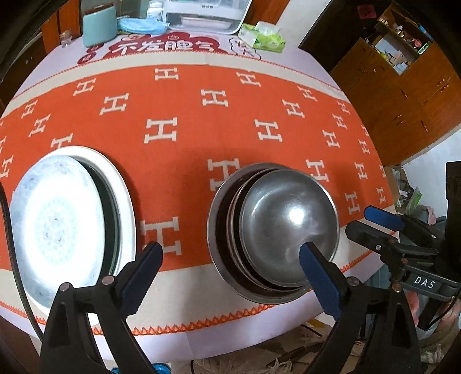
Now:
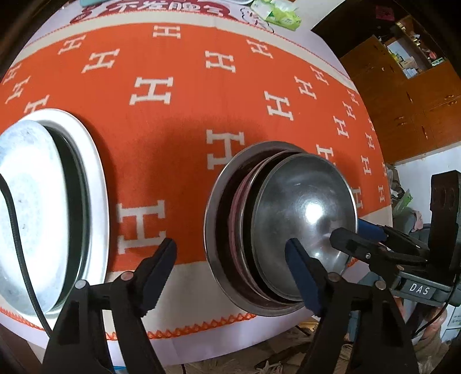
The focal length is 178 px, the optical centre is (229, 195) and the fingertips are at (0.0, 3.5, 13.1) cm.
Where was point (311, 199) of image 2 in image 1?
[294, 208]
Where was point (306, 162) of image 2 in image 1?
[283, 176]
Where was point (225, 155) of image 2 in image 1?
[224, 179]
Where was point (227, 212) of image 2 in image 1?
[225, 222]
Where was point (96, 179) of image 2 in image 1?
[124, 201]
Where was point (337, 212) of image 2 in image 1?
[318, 217]
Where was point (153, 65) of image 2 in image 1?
[159, 107]
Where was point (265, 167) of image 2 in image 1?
[247, 185]
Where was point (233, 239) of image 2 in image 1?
[230, 243]
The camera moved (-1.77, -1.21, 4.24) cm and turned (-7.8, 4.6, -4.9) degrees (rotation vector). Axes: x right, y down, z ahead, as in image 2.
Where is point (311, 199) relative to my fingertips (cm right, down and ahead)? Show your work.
In image 1: (294, 208)
Lens distortion: too large to triangulate
Depth ≈ 13.4 cm
Right of the camera ≈ 6.7 cm
Down from the camera ≈ 0.4 cm
From the fingertips = (right, down, depth) - fingertips = (6.7, 0.4, 13.4) - (0.0, 3.5, 13.1) = (6.7, -3.1, 0.3) cm
Between the fingers? no
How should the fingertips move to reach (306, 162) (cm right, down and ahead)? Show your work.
In image 1: (283, 176)
Lens distortion: too large to triangulate
Depth ≈ 12.4 cm
Right of the camera ≈ 5.9 cm
Down from the camera ≈ -2.4 cm
From the fingertips = (right, down, depth) - fingertips = (5.9, -2.4, 12.4) - (0.0, 3.5, 13.1) = (5.9, -5.9, -0.7) cm
Between the fingers? no
